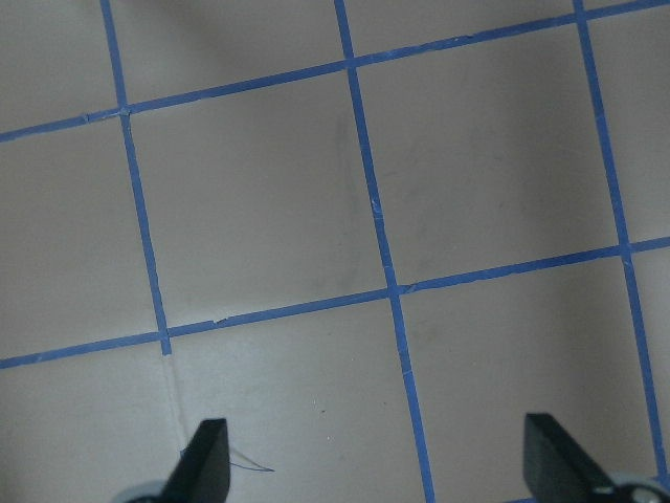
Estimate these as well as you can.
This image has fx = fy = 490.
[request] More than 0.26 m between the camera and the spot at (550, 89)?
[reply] yes
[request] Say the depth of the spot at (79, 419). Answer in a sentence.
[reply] The distance between the lens and the spot at (79, 419) is 51.8 cm.
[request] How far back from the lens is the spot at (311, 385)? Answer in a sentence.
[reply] From the lens, the spot at (311, 385) is about 50.7 cm away.
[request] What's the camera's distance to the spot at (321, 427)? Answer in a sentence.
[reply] The spot at (321, 427) is at a depth of 50.7 cm.
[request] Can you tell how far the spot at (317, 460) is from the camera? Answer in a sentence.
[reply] The depth of the spot at (317, 460) is 50.8 cm.
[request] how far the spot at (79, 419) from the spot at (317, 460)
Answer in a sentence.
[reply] From the spot at (79, 419) to the spot at (317, 460) it is 25.8 cm.
